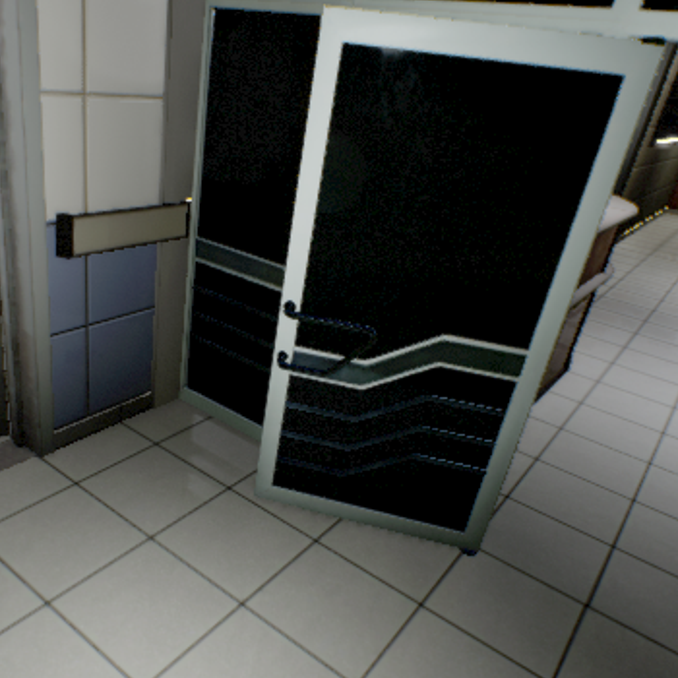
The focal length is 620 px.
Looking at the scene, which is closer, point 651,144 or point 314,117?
point 314,117

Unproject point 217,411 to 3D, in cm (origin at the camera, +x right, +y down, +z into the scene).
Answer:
(-69, 41, 339)

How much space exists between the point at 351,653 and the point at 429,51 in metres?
2.03

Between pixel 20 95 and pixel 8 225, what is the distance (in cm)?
52

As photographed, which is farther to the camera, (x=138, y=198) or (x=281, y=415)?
(x=138, y=198)

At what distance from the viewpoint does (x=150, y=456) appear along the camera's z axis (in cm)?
296

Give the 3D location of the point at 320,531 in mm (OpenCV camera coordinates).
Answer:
(-95, 861, 2705)

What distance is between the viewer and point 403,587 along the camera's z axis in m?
2.50

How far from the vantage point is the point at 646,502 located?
3455mm

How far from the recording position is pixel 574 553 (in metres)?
2.94

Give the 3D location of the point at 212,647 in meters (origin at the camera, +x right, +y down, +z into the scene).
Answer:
(-0.44, 1.07, 2.02)

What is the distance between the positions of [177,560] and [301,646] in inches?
23.6

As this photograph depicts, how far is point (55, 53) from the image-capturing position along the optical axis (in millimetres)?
2281

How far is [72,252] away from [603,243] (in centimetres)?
330

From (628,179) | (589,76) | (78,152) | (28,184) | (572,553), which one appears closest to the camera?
(589,76)

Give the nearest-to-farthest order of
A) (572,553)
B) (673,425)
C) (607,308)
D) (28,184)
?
(28,184) → (572,553) → (673,425) → (607,308)

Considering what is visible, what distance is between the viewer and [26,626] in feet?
6.31

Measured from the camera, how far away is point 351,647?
216cm

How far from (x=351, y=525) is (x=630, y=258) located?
304 inches

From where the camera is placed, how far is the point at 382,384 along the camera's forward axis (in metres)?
2.56

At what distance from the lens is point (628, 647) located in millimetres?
2458

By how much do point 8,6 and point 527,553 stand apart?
118 inches

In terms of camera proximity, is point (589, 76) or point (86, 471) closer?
point (589, 76)
